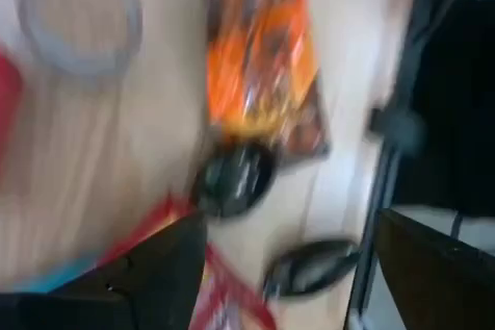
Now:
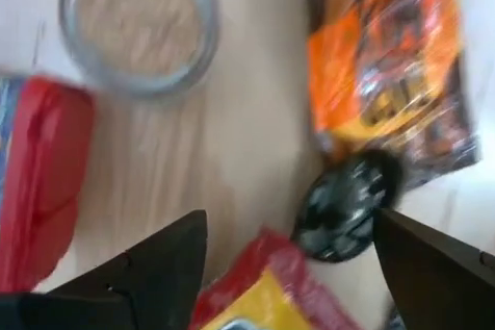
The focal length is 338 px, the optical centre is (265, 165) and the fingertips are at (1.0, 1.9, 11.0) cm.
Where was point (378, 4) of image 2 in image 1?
[259, 26]
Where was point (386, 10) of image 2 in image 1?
[265, 32]
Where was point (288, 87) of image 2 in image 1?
[191, 83]
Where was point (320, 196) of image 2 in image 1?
[213, 171]
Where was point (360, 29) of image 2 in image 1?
[246, 44]
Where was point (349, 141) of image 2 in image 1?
[237, 131]
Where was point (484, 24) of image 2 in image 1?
[333, 57]
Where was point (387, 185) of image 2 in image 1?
[264, 169]
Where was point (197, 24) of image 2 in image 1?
[123, 25]
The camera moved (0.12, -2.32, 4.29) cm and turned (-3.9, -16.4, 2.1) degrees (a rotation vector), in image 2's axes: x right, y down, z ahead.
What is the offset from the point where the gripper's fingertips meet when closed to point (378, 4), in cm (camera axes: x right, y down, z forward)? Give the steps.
Match in image 1: (259, 26)
Lens distortion: small
With the camera's turn undone = (259, 26) rotated by (3.9, 16.4, -2.1) degrees = (353, -9)
Parallax in x = 353 - 378 = -25 px
Pixels from centre = 353 - 265 = 88 px
Depth = (focal length * move right - pixels from centre * move ahead) / parallax = (338 * 0.12 - 88 * 4.29) / (-25) = (40.56 - 377.52) / (-25) = -336.96 / (-25) = 13.5 cm
Right of the camera = (x - centre x) * depth / focal length = (378 - 265) * 13.5 / 338 = 4.5 cm
Down from the camera = (y - centre y) * depth / focal length = (4 - 165) * 13.5 / 338 = -6.4 cm
Offset = (right, down, depth) - fingertips = (4.5, -6.4, 13.5) - (1.0, 1.9, 11.0) = (3.5, -8.3, 2.5) cm
If I closed now, would that point be between the fingertips? no
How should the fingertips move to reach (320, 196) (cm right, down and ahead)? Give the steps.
Match in image 1: (213, 171)
Lens distortion: small
With the camera's turn undone = (213, 171) rotated by (3.9, 16.4, -2.1) degrees = (310, 148)
Parallax in y = 148 - 196 = -48 px
Pixels from centre = 148 - 165 = -17 px
Depth = (focal length * move down - pixels from centre * move ahead) / parallax = (338 * (-2.32) - (-17) * 4.29) / (-48) = (-784.16 - (-72.93)) / (-48) = -711.23 / (-48) = 14.8 cm
Right of the camera = (x - centre x) * depth / focal length = (320 - 265) * 14.8 / 338 = 2.4 cm
Down from the camera = (y - centre y) * depth / focal length = (196 - 165) * 14.8 / 338 = 1.4 cm
Offset = (right, down, depth) - fingertips = (2.4, 1.4, 14.8) - (1.0, 1.9, 11.0) = (1.4, -0.5, 3.8) cm
If I closed now, would that point be between the fingertips? no
